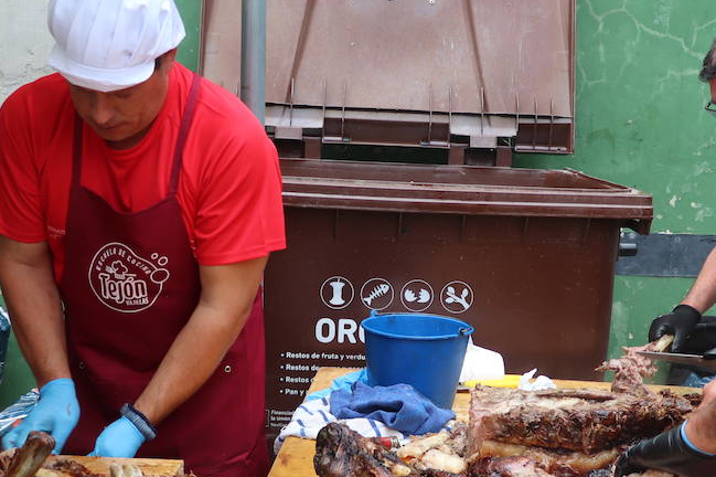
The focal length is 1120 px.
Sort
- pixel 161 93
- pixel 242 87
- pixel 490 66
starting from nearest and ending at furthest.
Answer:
pixel 161 93 < pixel 242 87 < pixel 490 66

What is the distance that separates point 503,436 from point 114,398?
1.30 m

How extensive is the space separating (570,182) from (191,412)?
7.92 feet

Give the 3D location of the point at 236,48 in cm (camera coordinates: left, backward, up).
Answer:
(57, -542, 89)

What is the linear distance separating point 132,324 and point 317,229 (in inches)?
47.0

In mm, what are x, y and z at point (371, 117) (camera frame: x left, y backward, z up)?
(-67, -5346, 566)

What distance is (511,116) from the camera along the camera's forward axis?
5356mm

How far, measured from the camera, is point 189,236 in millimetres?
3213

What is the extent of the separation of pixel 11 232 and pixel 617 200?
218 centimetres

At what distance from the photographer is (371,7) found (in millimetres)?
5478

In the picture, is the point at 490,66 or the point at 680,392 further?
the point at 490,66

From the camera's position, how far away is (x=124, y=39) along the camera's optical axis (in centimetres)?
288

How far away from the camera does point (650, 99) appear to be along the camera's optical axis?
228 inches

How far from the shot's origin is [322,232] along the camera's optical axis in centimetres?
437

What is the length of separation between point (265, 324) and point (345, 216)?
544 mm

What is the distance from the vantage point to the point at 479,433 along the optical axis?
2.73 meters

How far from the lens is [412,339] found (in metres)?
3.25

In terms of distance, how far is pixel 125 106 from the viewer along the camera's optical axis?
301cm

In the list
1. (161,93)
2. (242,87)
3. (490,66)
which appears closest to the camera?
(161,93)

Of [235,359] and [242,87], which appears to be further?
[242,87]

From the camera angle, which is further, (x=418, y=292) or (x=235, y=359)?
(x=418, y=292)

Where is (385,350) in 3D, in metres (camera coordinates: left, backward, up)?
(-0.08, -3.30, -0.33)

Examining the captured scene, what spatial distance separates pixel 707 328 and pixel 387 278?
1.24 meters
